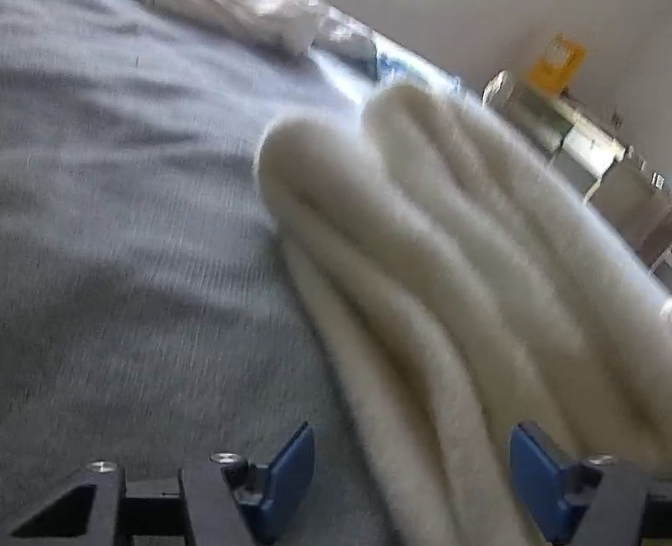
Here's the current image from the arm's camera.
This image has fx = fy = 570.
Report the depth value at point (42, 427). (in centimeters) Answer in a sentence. Point (42, 427) sits 13.9 centimeters from the camera.
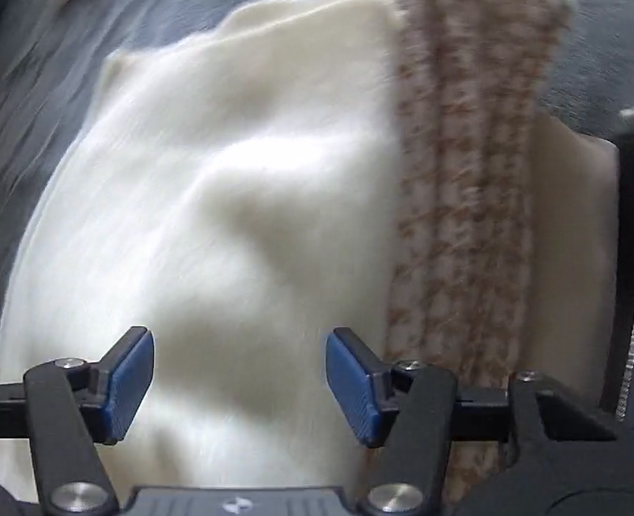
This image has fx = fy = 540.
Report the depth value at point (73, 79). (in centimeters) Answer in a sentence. Point (73, 79) sits 65.8 centimeters from the camera.
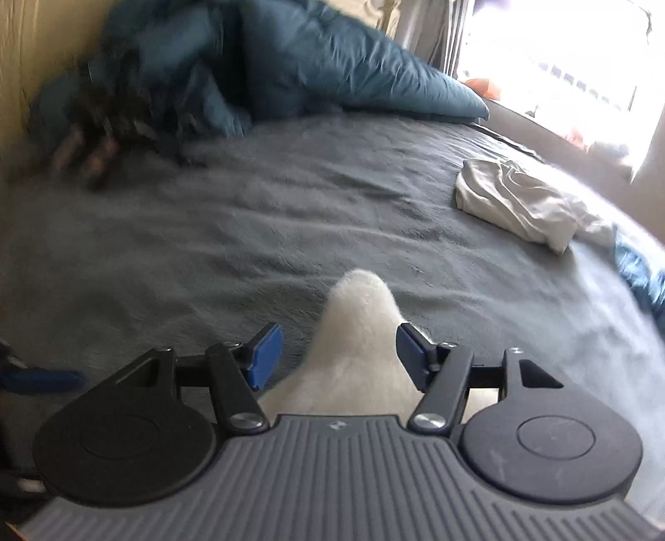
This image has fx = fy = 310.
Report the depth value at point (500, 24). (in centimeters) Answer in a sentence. Point (500, 24) sits 157.6 centimeters from the camera.
